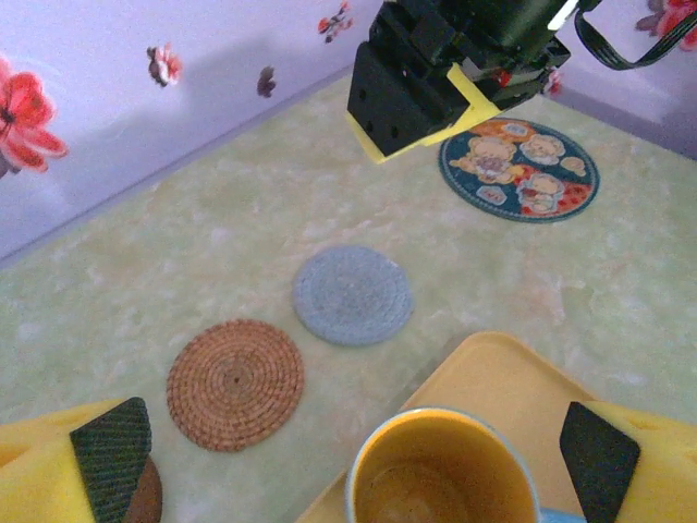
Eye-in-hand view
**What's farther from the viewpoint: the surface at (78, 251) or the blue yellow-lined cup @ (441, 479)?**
The surface at (78, 251).

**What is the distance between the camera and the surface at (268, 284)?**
40.1 cm.

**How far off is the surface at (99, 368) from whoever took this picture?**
35.0 cm.

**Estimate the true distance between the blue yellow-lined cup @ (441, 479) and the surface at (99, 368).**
28.2 cm.

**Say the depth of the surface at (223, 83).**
52.4 cm.

